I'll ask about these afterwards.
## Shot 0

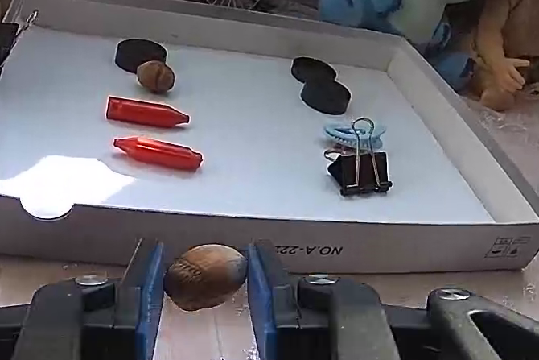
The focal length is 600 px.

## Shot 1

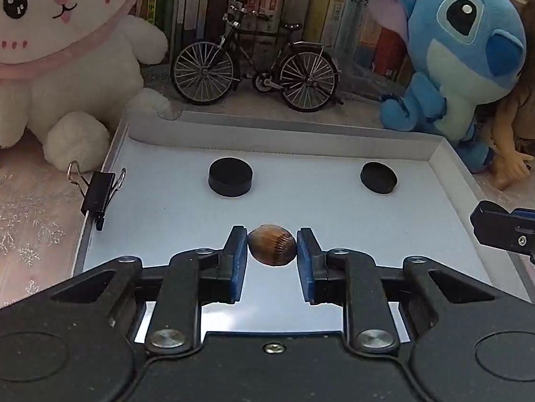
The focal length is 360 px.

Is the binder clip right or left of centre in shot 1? left
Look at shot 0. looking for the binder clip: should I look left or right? right
